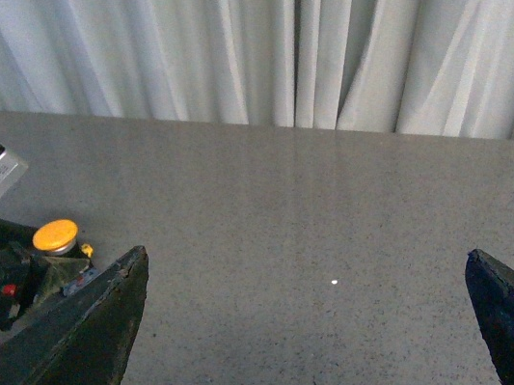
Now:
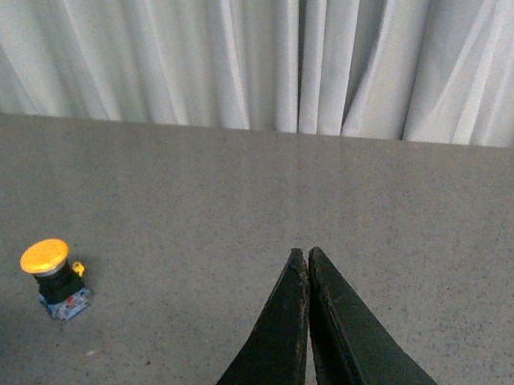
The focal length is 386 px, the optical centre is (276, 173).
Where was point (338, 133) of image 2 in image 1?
[333, 127]
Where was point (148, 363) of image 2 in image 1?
[153, 335]
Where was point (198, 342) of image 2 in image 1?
[200, 316]
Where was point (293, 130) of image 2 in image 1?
[290, 125]
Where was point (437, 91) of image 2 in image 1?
[427, 84]
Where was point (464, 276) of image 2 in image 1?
[451, 256]
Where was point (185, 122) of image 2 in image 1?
[186, 117]
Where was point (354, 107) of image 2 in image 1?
[348, 102]
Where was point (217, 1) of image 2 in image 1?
[216, 0]
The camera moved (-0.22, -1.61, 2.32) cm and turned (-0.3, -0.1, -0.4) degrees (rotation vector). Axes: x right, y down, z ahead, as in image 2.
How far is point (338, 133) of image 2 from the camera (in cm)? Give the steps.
Same point in image 1: (333, 127)
Lens distortion: small
Corrected for the turn = (333, 127) rotated by (0.3, 0.1, 0.4) degrees = (334, 125)
Parallax in y = 125 - 133 = -8 px, too small to triangulate
Depth ~ 64.6 cm
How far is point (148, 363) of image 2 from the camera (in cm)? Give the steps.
Same point in image 1: (153, 335)
Lens distortion: small
Corrected for the turn = (153, 335) rotated by (0.3, 0.1, 0.4) degrees = (153, 332)
Parallax in y = 332 - 363 = -31 px
Pixels from centre = 332 - 173 = 159 px
Depth = (focal length * move down - pixels from centre * move ahead) / parallax = (386 * (-1.61) - 159 * 2.32) / (-31) = (-621.46 - 368.88) / (-31) = -990.34 / (-31) = 31.9 cm
